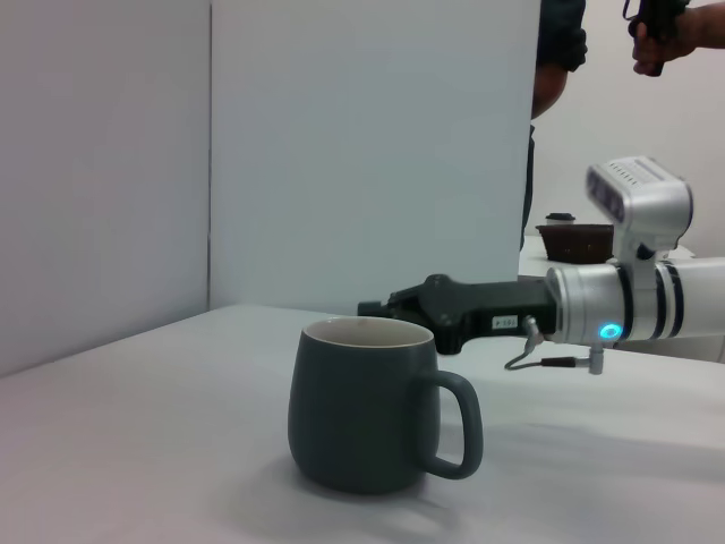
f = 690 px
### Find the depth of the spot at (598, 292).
46.4 cm

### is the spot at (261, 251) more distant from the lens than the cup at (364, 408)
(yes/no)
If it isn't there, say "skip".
yes

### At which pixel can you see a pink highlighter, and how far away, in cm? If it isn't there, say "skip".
skip

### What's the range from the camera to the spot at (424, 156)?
80.5 cm

